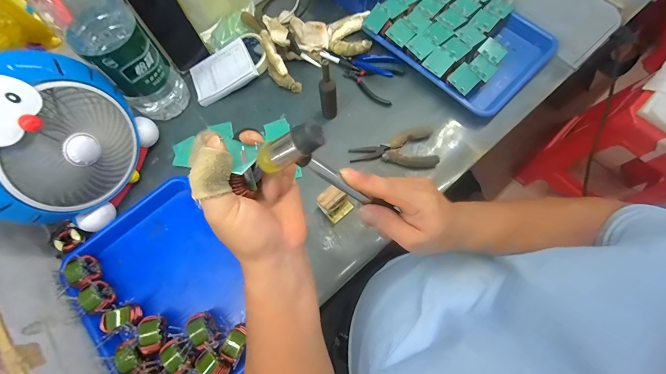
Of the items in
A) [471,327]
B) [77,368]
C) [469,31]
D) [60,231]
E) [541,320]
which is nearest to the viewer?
[541,320]

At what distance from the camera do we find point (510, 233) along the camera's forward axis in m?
0.339

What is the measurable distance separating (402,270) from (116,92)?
522 mm

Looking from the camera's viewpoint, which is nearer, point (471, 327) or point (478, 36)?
point (471, 327)

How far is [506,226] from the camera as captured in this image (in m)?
0.340

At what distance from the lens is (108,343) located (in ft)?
1.436

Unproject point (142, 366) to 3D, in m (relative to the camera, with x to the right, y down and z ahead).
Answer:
(-0.271, 0.255, 0.415)

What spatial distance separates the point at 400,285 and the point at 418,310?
39 millimetres

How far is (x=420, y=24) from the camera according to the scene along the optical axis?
0.581 meters

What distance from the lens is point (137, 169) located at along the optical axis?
540mm

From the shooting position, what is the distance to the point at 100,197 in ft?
1.577

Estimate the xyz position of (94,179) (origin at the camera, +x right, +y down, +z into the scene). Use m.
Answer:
(-0.384, -0.013, 0.469)

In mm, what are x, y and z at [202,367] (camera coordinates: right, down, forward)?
(-192, 266, 429)

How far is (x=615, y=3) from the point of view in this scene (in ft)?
1.628

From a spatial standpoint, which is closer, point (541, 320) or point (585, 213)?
point (541, 320)

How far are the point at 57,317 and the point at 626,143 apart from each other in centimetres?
142.3

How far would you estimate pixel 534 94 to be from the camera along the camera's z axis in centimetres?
56.3

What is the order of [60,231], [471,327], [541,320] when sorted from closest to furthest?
1. [541,320]
2. [471,327]
3. [60,231]

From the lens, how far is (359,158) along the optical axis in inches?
21.43

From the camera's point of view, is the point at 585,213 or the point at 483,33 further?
the point at 483,33

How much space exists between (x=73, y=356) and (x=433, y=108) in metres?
0.720

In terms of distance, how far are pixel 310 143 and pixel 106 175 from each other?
451 millimetres

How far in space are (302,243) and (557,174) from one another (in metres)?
1.355
